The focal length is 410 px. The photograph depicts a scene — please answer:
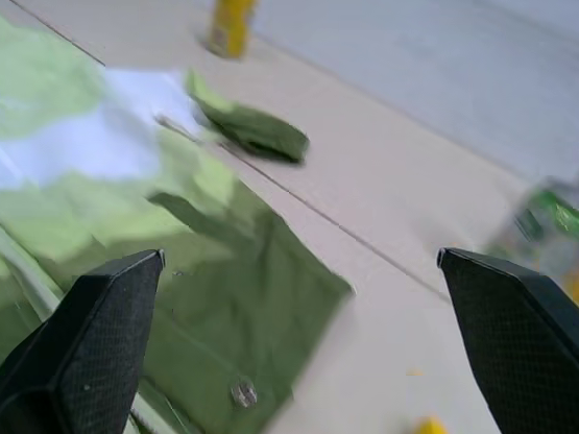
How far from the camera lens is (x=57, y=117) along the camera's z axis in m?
0.34

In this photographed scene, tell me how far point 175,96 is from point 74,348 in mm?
436

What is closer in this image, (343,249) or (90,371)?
(90,371)

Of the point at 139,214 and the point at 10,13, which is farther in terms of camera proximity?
the point at 10,13

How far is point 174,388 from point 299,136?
306mm

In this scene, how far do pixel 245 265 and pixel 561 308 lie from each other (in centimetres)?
22.7

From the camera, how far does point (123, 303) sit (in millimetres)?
77

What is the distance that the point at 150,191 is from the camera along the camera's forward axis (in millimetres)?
316

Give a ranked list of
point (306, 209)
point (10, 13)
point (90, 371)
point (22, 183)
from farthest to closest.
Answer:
point (10, 13) > point (306, 209) > point (22, 183) > point (90, 371)

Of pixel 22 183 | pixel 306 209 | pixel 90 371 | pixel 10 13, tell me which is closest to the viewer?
pixel 90 371

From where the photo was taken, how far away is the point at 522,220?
33.7 centimetres

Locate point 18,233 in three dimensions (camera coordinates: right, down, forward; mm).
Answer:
(-163, 10, 237)

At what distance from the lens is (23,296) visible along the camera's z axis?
208mm

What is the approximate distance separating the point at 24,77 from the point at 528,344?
0.44 m

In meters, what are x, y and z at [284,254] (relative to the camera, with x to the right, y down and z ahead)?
(-0.004, 0.027, 0.305)

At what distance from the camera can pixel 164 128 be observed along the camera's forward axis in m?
0.40

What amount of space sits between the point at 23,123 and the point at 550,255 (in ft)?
1.45

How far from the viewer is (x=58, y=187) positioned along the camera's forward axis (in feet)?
0.92

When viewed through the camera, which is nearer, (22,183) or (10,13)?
(22,183)

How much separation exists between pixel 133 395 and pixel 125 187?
25.3 centimetres

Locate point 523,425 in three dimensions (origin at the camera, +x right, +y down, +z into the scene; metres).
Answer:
(0.040, 0.036, 0.072)

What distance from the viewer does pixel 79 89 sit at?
392 mm

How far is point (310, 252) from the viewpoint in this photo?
0.32 meters
